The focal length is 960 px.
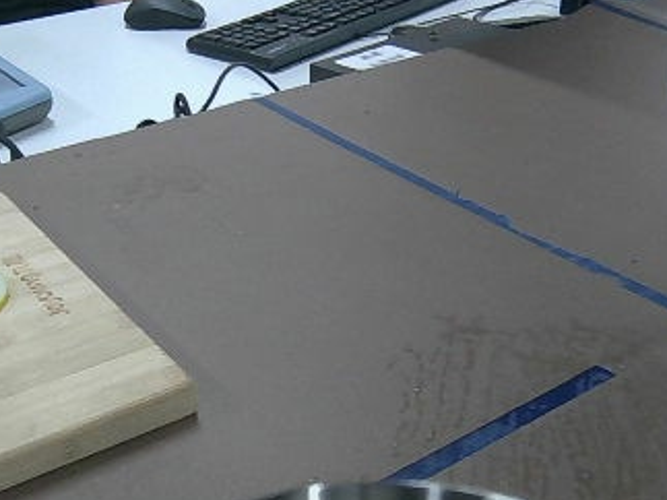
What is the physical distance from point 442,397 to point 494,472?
0.052m

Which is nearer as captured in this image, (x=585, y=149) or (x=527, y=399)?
(x=527, y=399)

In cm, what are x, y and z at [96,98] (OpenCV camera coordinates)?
(-25.8, -16.4, 105.7)

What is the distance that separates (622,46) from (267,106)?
13.37 inches

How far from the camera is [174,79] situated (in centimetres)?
111.2

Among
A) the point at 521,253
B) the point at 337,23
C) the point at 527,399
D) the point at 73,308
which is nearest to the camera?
the point at 527,399

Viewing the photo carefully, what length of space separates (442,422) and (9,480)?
179mm

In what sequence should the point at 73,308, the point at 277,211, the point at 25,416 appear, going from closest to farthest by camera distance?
the point at 25,416 < the point at 73,308 < the point at 277,211

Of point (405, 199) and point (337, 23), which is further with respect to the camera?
point (337, 23)

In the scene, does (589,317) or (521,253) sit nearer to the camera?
(589,317)

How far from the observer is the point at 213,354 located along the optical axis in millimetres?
451

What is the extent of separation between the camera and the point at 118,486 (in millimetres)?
368

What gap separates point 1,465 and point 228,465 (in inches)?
3.48

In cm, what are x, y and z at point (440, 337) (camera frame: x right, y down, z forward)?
(5.2, 4.3, 46.5)

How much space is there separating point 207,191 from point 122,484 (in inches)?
10.84

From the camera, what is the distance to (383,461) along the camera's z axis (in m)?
0.383

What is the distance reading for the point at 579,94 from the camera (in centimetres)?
77.2

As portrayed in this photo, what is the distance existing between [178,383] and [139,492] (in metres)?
0.055

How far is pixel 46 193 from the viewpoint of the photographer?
60.9 cm

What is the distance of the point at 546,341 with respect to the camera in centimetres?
46.2

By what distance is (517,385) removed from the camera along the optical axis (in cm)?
43.1

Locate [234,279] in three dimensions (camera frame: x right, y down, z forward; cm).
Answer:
(-5.3, 1.6, 51.3)

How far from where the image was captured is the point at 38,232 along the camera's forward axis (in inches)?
20.61
